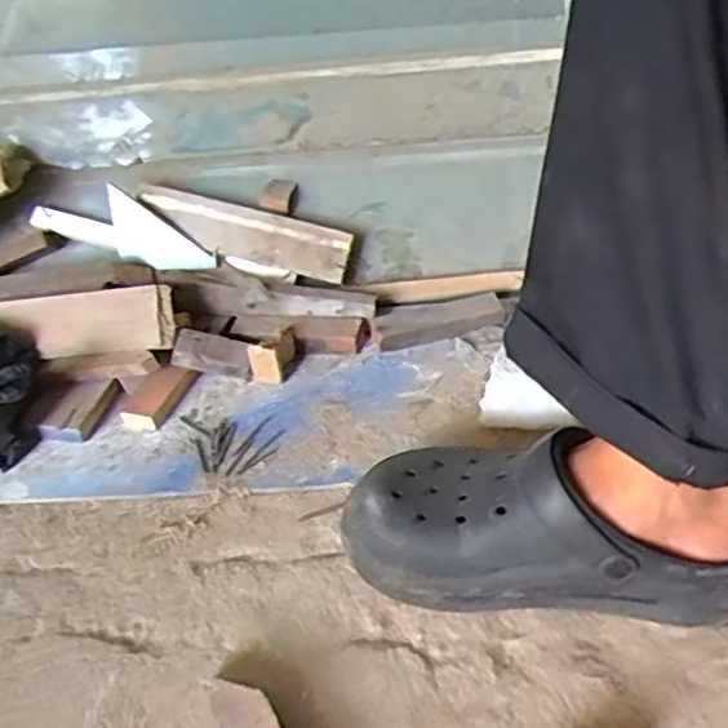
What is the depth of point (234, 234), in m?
0.747
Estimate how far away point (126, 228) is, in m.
0.746
